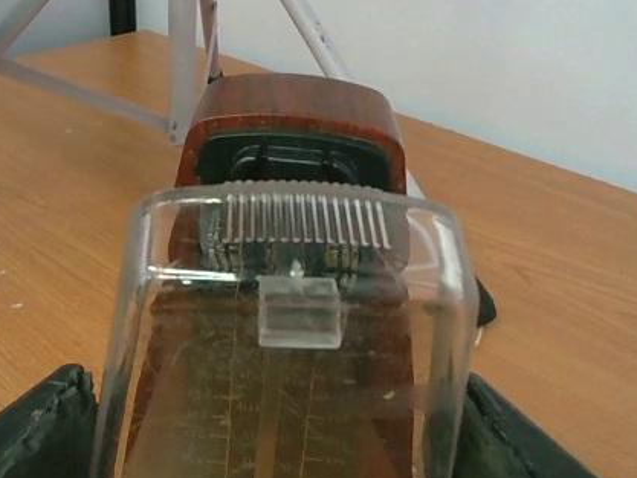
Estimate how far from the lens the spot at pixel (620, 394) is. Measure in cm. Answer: 34.2cm.
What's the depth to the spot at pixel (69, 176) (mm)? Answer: About 462mm.
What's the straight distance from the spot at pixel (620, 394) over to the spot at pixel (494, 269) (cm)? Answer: Somewhere around 11.3cm.
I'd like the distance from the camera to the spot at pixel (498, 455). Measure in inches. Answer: Estimated at 2.9in.
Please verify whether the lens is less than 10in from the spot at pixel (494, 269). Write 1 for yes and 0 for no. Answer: 0
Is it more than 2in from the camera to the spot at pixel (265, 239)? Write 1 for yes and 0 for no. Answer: 1
